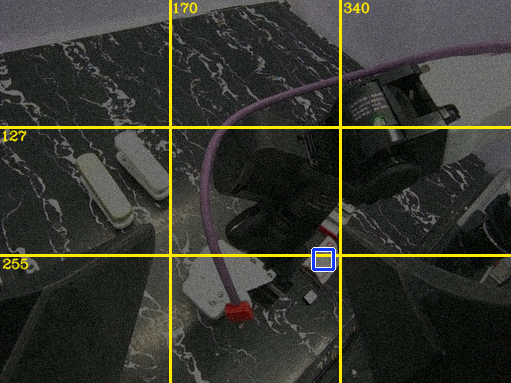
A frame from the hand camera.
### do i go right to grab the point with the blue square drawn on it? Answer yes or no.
yes

